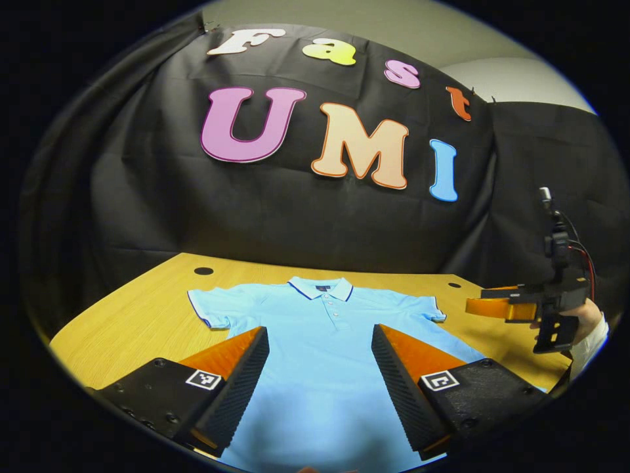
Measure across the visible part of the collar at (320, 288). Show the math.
Real size: about 13.9 cm
Edges: (294, 288), (352, 289)
Size in pixels = sqrt((352 - 294)^2 + (289 - 288)^2) = 58 px
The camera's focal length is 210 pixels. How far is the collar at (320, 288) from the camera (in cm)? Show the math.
Depth = focal length * real size / size in pixels = 210 * 13.9 / 58 = 50.3 cm
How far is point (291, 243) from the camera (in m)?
0.639
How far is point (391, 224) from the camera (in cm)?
67.8
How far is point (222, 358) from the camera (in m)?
0.090
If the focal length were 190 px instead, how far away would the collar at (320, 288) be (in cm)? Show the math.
Depth = focal length * real size / size in pixels = 190 * 13.9 / 58 = 45.5 cm
